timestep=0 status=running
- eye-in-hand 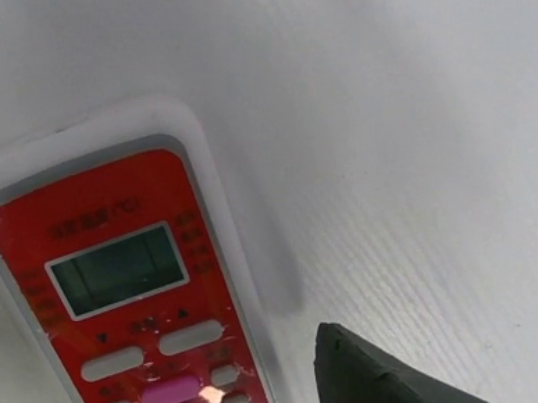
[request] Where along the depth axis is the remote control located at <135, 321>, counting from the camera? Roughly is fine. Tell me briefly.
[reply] Close to 13 cm.
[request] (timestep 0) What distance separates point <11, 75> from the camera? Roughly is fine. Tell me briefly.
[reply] 12 cm.
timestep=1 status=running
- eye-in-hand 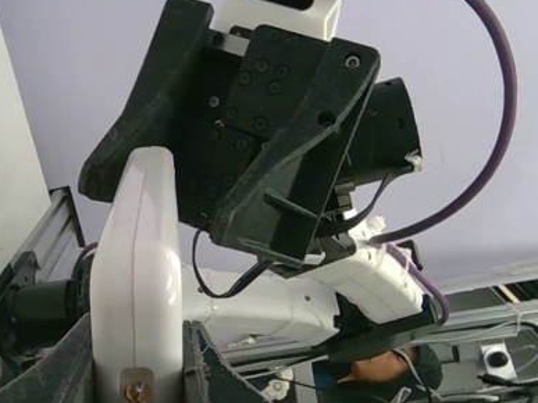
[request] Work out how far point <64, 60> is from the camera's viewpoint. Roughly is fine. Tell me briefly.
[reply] That's 76 cm.
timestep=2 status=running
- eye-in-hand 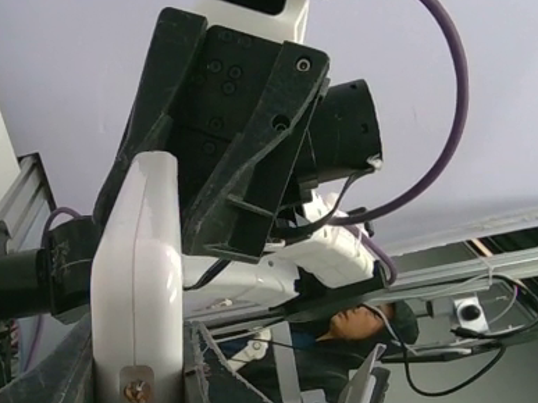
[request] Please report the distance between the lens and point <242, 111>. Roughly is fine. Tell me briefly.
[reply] Roughly 29 cm.
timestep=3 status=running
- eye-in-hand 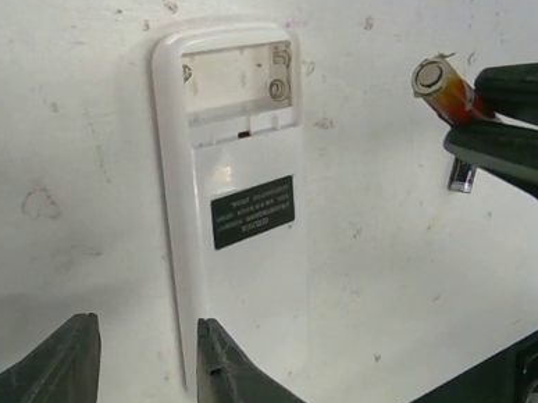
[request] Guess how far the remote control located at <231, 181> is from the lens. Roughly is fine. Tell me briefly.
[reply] Roughly 20 cm.
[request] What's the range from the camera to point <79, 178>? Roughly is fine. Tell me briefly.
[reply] Approximately 18 cm.
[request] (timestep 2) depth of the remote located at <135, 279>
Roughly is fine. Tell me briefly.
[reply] Its depth is about 10 cm.
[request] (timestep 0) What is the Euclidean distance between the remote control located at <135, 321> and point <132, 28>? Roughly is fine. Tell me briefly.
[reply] Around 6 cm.
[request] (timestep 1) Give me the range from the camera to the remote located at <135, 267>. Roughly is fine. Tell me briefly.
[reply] It's about 10 cm away.
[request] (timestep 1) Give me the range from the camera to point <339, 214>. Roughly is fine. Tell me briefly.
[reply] It's about 42 cm away.
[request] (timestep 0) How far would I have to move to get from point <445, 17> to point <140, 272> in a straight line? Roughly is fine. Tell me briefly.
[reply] Around 8 cm, point to point.
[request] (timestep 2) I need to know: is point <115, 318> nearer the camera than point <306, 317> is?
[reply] yes
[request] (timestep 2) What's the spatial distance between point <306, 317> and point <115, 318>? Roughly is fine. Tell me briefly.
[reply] That's roughly 58 cm.
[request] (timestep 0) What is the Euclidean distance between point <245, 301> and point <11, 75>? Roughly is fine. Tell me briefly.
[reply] Around 7 cm.
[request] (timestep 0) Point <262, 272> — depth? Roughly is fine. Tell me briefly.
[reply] Maybe 15 cm.
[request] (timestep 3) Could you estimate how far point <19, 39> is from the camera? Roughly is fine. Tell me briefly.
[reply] Around 16 cm.
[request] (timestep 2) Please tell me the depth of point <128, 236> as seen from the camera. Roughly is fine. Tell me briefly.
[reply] About 11 cm from the camera.
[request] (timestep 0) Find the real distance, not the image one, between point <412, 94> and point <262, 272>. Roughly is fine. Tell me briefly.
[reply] Roughly 5 cm in a straight line.
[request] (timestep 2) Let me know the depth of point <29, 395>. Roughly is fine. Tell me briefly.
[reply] Around 9 cm.
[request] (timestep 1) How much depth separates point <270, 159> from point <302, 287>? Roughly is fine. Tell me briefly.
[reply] It's 37 cm deeper.
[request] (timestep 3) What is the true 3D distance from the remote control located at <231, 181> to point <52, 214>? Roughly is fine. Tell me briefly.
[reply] Close to 6 cm.
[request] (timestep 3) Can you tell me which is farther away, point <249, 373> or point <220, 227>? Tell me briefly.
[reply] Point <220, 227> is farther.
